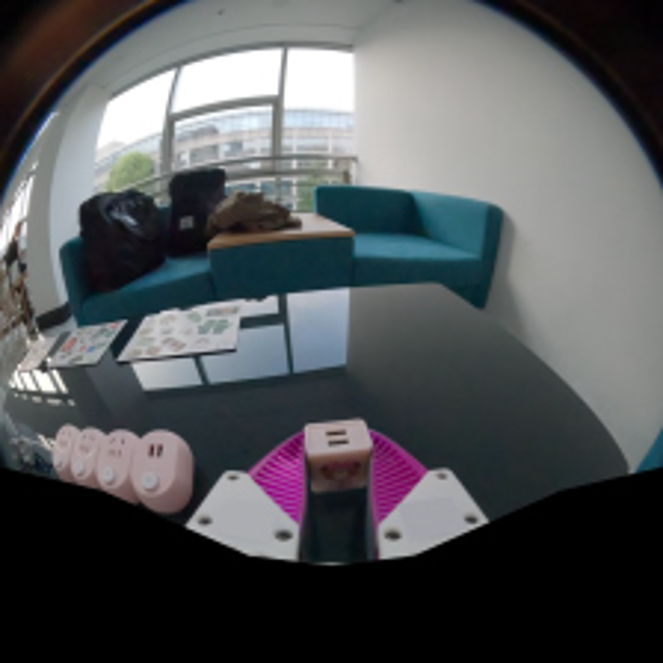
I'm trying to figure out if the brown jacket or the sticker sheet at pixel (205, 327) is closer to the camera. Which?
the sticker sheet
